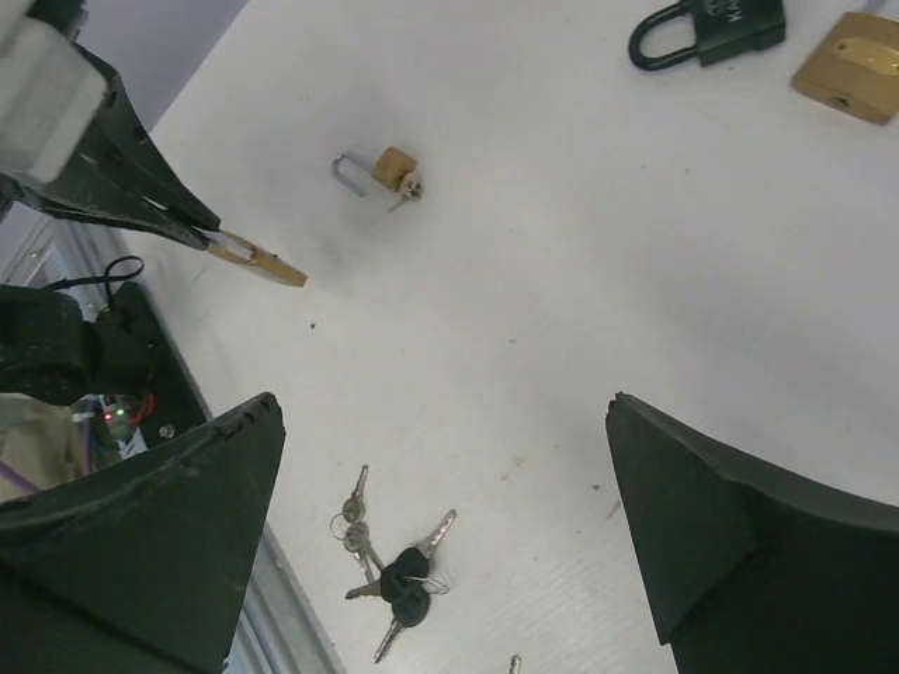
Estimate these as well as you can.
**Question:** If the arm slides the brass padlock seen at [850, 73] to the left in the image, does that move it toward or away from the thin silver key seen at [398, 628]?
A) away from
B) toward
**Answer:** B)

**Question:** If the thin silver key seen at [398, 628] should be pushed away from the brass padlock seen at [850, 73], do the fingers go on its right or left side in the camera image?
A) right
B) left
**Answer:** A)

**Question:** Were the photo printed and hung upside down on a wall, which of the brass padlock seen at [850, 73] or the thin silver key seen at [398, 628] would be seen nearer the floor?
A) the thin silver key
B) the brass padlock
**Answer:** B)

